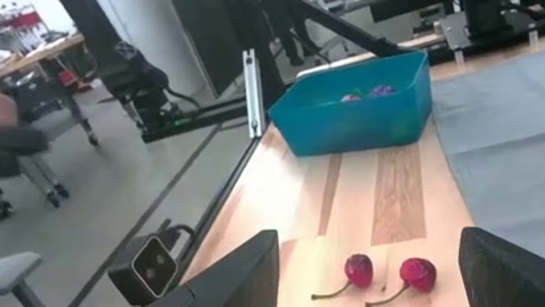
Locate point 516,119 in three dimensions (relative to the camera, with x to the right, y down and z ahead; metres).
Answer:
(0.259, -0.036, 0.426)

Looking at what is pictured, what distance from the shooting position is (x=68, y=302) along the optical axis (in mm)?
2079

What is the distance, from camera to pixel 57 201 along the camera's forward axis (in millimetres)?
3427

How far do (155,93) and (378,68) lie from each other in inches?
17.16

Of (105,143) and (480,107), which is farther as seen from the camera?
(105,143)

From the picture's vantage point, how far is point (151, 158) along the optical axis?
11.452 ft

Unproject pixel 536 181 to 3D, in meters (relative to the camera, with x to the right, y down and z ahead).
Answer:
(0.221, 0.023, 0.332)

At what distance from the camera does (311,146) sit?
53.1 cm

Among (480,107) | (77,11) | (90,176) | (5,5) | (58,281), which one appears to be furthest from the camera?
(5,5)

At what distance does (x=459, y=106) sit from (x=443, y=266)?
26.9 cm

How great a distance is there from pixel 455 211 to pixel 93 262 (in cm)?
232.9

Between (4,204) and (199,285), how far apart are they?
4237 mm

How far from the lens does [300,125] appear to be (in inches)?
20.40

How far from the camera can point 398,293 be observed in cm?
29.0

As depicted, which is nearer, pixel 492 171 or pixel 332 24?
pixel 492 171

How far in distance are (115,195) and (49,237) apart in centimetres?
46.4

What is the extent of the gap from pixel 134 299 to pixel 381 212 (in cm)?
22.7

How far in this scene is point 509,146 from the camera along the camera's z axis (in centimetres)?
39.0

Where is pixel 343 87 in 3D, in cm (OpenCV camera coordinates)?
(10.0, -9.1, 59.5)

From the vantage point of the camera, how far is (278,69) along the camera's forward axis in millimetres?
742

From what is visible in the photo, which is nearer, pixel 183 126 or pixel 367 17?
pixel 183 126

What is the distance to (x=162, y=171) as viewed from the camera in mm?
3173

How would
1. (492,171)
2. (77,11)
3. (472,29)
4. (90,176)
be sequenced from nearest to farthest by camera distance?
(492,171), (472,29), (77,11), (90,176)
